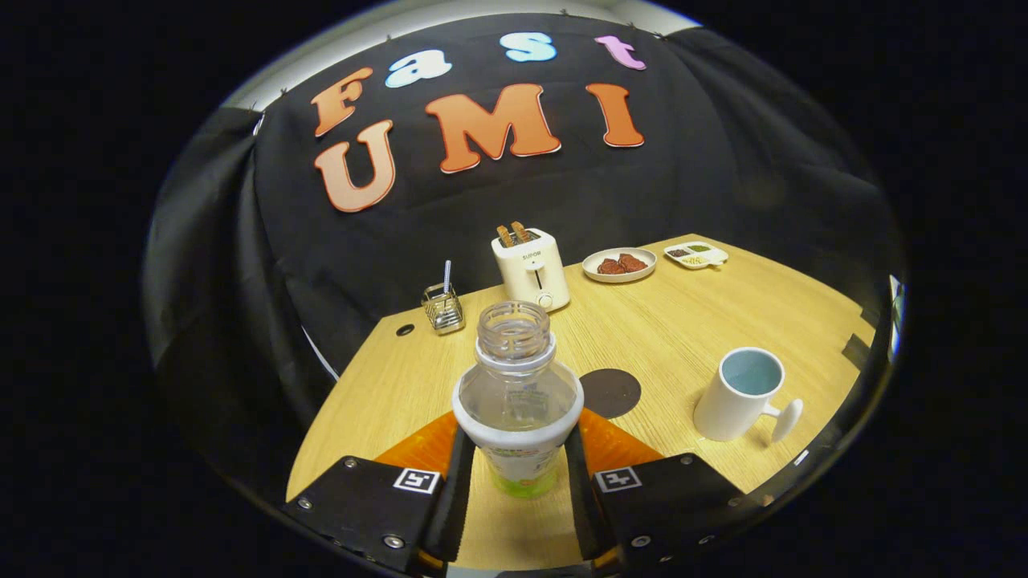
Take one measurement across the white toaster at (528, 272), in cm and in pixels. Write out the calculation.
Physical span ~ 12.0 cm
Edges: (504, 280), (561, 262)
Apparent span = sqrt((561 - 504)**2 + (280 - 262)**2) = 60 px
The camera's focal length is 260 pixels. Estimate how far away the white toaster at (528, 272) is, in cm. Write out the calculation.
Distance from the camera = focal length * physical span / apparent span = 260 * 12.0 / 60 = 52.0 cm
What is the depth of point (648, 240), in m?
0.829
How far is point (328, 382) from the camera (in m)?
0.751
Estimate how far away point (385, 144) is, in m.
0.565
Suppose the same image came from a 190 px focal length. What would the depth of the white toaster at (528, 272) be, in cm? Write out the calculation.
Distance from the camera = focal length * physical span / apparent span = 190 * 12.0 / 60 = 38.0 cm
